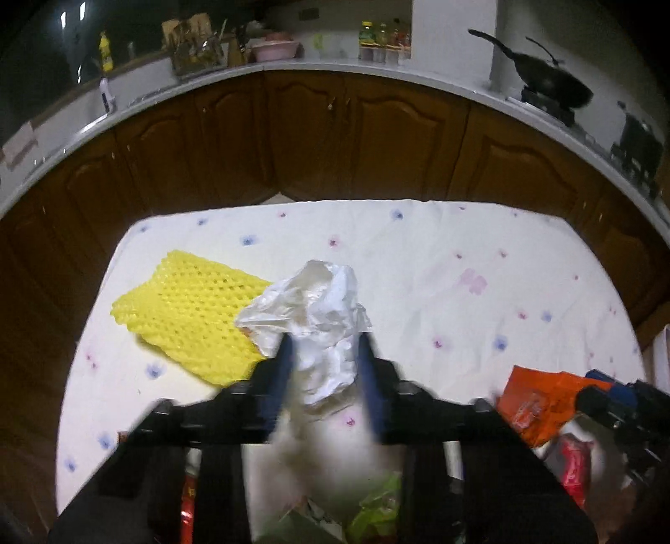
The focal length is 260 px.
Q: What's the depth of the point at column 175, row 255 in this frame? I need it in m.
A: 0.199 m.
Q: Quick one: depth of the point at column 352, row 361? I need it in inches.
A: 4.6 in.
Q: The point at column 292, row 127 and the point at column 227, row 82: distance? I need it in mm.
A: 375 mm.
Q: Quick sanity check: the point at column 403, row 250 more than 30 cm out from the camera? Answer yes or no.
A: No.
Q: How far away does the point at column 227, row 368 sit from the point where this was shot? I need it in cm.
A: 14.6 cm.
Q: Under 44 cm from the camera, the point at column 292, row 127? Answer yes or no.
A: No.
